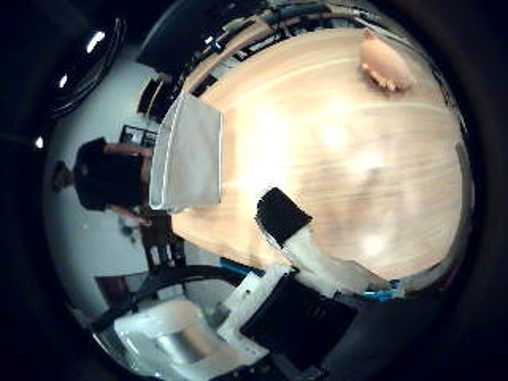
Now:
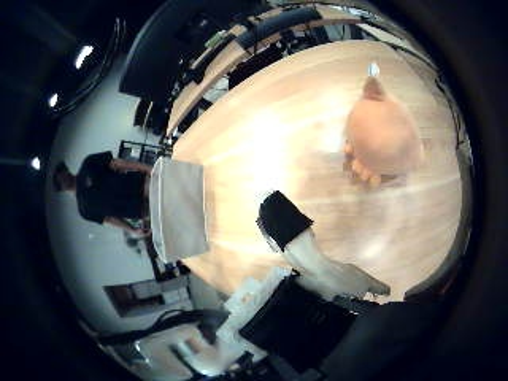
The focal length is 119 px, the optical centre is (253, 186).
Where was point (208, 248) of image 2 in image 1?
[219, 199]
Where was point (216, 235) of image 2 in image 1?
[231, 177]
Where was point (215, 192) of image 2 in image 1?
[235, 130]
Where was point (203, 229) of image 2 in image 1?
[217, 171]
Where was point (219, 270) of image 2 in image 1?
[233, 225]
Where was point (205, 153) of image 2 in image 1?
[224, 102]
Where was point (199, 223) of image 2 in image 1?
[212, 163]
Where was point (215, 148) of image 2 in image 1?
[237, 94]
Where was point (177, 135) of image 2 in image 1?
hidden
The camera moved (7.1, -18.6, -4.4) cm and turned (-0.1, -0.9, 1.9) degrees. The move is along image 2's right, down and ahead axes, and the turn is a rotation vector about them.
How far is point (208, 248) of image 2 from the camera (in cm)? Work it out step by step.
Match in image 1: (219, 199)
Lens distortion: too large to triangulate
Depth ≈ 38.9 cm
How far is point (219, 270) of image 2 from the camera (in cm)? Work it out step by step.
Match in image 1: (233, 225)
Lens distortion: too large to triangulate
Depth ≈ 35.3 cm
